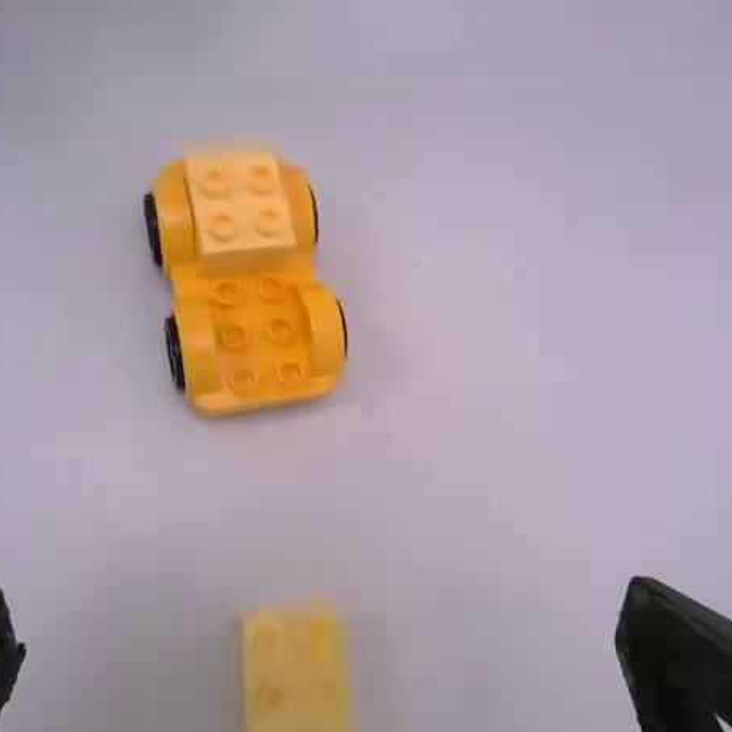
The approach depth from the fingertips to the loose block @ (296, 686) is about six centimetres.
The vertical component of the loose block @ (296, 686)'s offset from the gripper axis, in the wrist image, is nine centimetres down.
